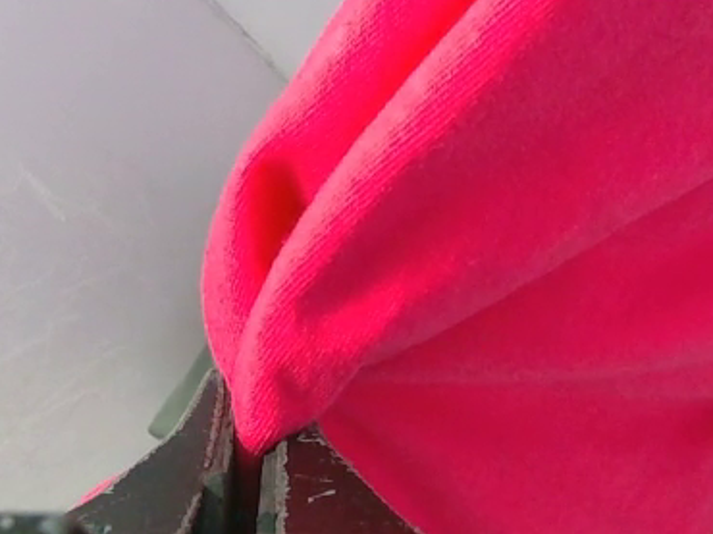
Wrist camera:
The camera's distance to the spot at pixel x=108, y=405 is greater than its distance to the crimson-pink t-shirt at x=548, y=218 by 361 mm.
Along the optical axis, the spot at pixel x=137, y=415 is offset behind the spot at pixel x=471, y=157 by 393 mm.
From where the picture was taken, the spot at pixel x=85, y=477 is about 481 mm away.
